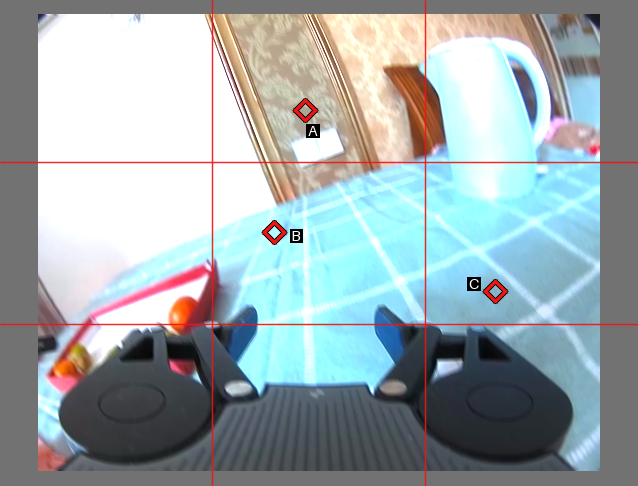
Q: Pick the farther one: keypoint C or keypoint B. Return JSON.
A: {"estimate": "keypoint B"}
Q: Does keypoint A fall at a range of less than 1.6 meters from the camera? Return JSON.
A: {"estimate": true}
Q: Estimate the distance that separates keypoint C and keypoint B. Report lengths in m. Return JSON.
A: {"estimate_m": 0.398}
